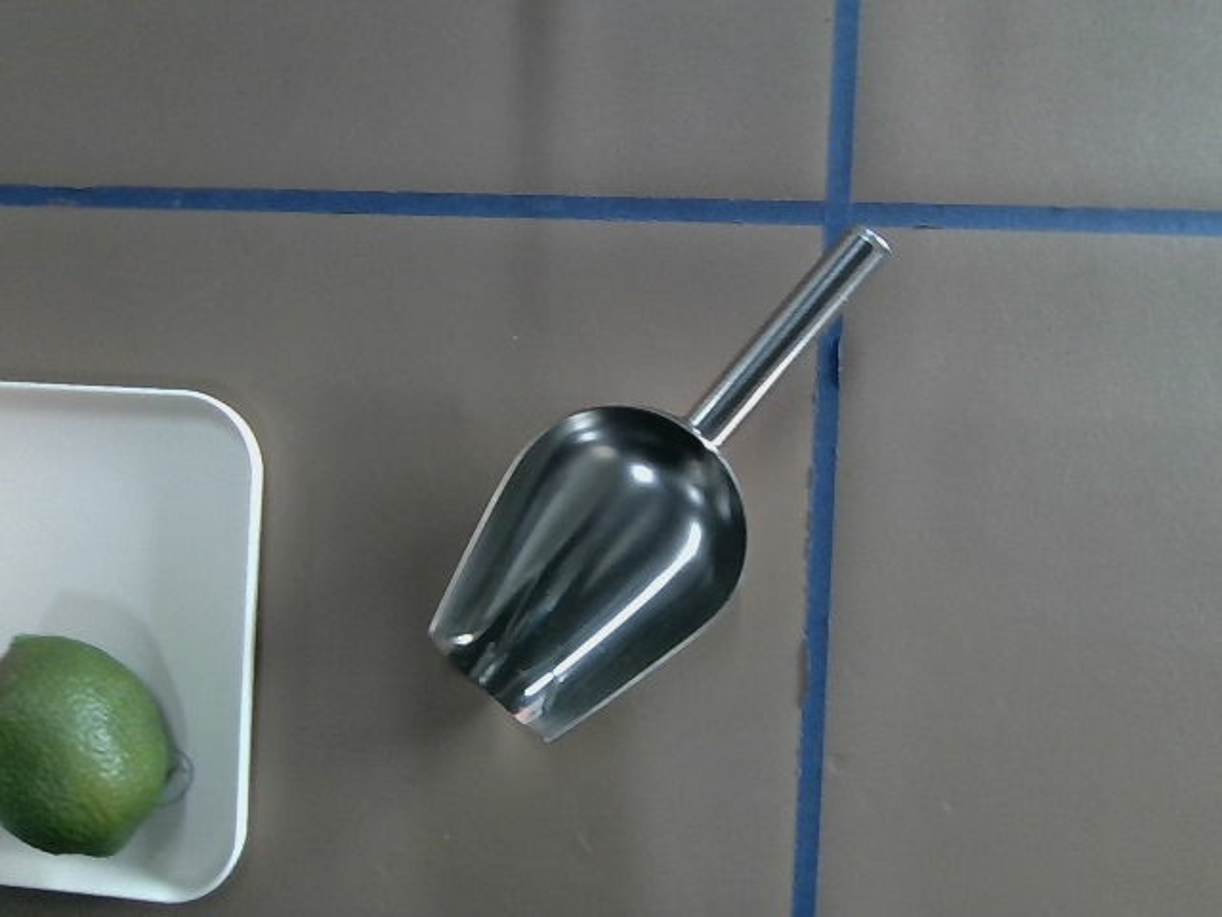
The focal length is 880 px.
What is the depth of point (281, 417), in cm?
39.0
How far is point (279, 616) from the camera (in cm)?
39.0
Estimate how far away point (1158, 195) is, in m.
0.357
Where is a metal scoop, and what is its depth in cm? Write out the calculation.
Pixel: (608, 545)
Opposite edges: (483, 689), (876, 236)
Size in pixels = √((876 − 483)² + (689 − 236)²) = 600 px
Real size ≈ 23.4 cm
Depth = focal length × real size / size in pixels = 880 × 23.4 / 600 = 34.3 cm
